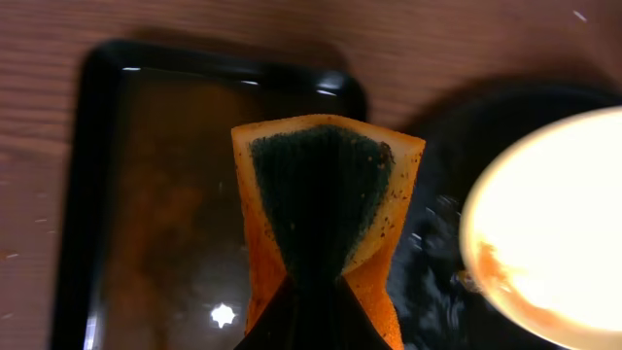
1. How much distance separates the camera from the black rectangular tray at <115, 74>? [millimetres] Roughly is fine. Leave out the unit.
216
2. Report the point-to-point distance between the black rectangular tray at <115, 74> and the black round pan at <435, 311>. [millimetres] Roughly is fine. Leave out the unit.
304
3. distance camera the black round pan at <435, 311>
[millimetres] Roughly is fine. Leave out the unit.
260
